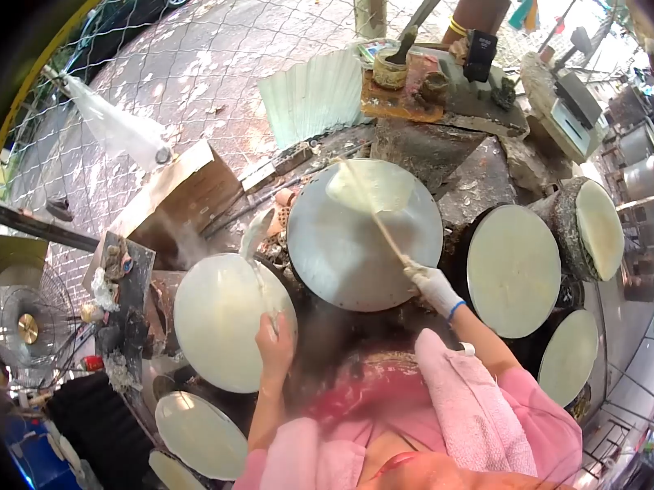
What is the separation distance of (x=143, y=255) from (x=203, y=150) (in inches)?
23.17

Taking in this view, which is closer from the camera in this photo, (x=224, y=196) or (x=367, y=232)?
(x=367, y=232)

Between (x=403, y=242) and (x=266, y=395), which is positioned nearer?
(x=266, y=395)

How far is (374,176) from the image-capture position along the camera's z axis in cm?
62.6

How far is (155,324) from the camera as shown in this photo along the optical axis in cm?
70.9

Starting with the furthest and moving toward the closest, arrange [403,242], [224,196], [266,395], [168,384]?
1. [224,196]
2. [168,384]
3. [403,242]
4. [266,395]

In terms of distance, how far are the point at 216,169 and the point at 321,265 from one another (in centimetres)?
101.5

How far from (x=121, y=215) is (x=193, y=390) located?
3.278 ft

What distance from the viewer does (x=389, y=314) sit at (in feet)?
4.234

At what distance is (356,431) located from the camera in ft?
0.737

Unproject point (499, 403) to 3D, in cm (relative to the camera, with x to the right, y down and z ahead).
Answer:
(18.7, 17.1, 18.5)

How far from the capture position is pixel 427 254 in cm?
57.6

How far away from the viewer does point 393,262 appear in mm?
628

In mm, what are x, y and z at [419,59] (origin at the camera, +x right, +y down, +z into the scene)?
(253, -550, 549)

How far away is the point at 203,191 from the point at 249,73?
124.5cm

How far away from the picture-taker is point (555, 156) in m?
1.091

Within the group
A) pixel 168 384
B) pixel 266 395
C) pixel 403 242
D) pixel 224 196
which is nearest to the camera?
pixel 266 395

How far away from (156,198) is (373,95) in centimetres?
105.9

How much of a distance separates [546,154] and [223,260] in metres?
1.993

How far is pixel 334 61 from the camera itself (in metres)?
0.663

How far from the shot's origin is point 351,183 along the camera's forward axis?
605mm

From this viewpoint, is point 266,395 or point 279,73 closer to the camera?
point 266,395

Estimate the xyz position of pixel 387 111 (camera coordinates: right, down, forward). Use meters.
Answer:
(0.140, -0.324, 0.533)
